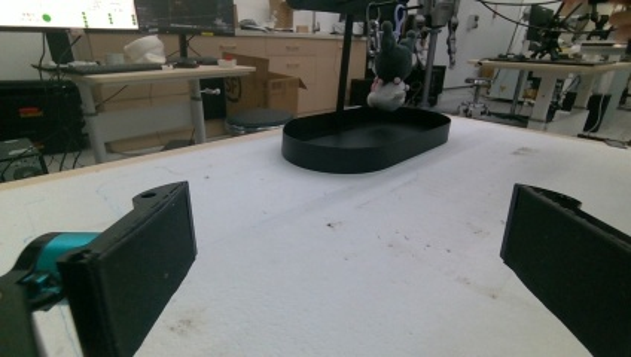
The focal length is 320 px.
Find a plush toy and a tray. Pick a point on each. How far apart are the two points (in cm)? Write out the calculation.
Plush toy: at (393, 61), depth ≈ 49.4 cm
Tray: at (356, 140), depth ≈ 47.8 cm
Gap across the image ≈ 13.7 cm
Depth gap = 49.4 − 47.8 = 1.6 cm
Total distance = √(gap across the image² + depth gap²) = √(13.7² + 1.6²) = 13.8 cm
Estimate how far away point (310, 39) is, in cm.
285.8
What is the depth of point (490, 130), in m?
0.561
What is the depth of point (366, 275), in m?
0.204
